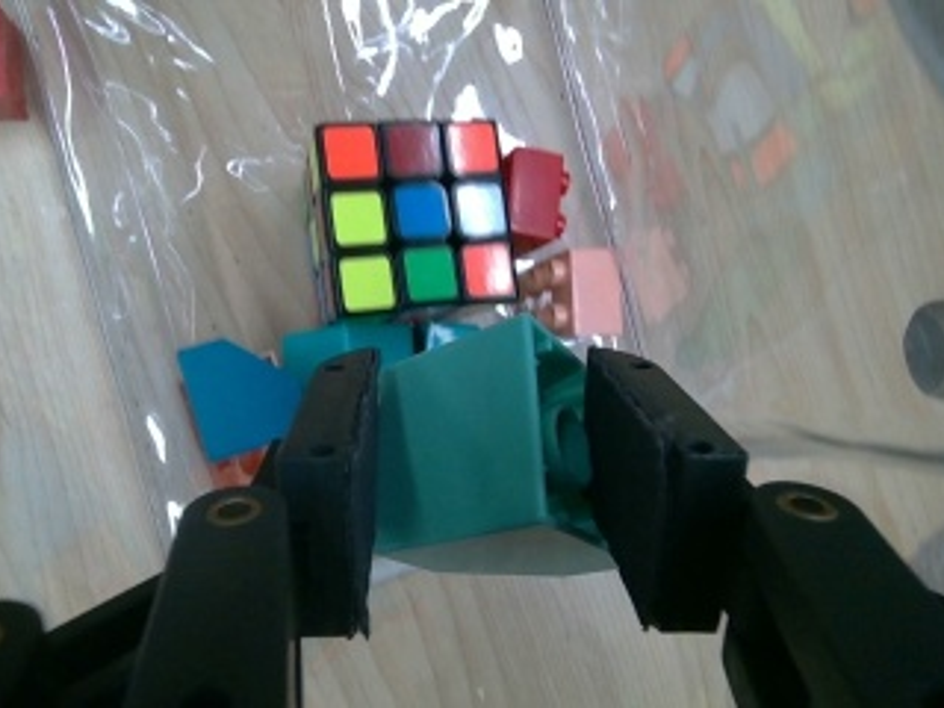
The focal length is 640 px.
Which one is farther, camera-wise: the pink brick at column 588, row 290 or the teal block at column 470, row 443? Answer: pink brick
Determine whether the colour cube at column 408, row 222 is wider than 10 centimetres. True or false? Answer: False
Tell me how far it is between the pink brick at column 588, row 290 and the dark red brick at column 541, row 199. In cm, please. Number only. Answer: 3.7
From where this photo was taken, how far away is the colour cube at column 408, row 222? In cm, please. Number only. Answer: 18.4
